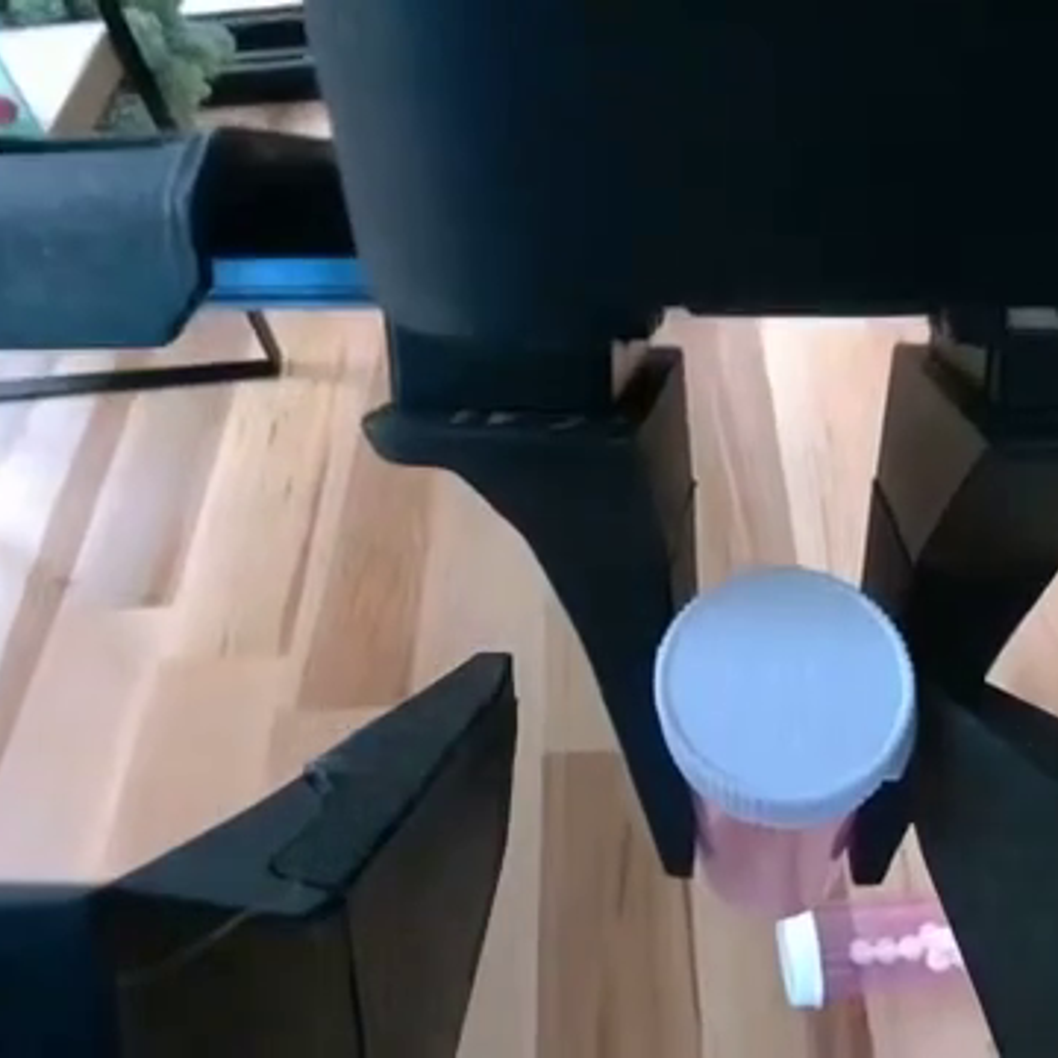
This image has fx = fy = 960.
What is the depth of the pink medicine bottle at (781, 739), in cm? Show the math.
Real size: about 2.3 cm
Endpoints: (680, 766), (913, 705)
Size in pixels = sqrt((913 - 680)^2 + (766 - 705)^2) = 241 px
Depth = focal length * real size / size in pixels = 960 * 2.3 / 241 = 9.2 cm
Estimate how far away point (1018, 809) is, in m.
0.080
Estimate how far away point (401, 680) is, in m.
0.316
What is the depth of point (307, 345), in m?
0.415
